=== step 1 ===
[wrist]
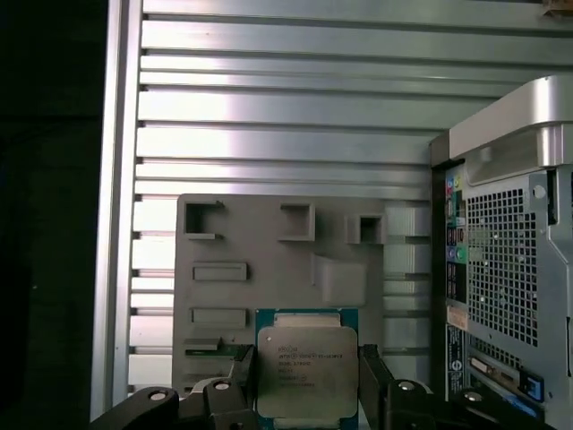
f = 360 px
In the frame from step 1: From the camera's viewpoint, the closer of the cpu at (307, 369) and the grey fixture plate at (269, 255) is the cpu.
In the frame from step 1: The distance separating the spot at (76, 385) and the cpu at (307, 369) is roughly 133cm.
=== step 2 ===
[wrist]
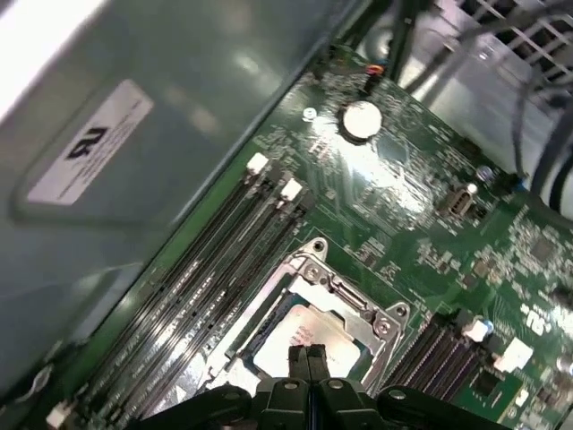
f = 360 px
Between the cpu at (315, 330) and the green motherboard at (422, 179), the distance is 10cm.
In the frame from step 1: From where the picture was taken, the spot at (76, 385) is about 117cm away.
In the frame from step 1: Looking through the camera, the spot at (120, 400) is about 36cm away.
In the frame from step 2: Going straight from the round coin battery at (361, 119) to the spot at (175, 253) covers 12cm.
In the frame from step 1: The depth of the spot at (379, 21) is 39cm.
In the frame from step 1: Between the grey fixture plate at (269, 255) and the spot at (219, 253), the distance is 5cm.
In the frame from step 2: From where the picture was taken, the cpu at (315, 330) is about 18cm away.
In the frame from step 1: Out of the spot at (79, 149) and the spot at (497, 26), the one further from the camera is the spot at (79, 149).
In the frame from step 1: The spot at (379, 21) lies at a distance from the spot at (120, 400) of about 49cm.
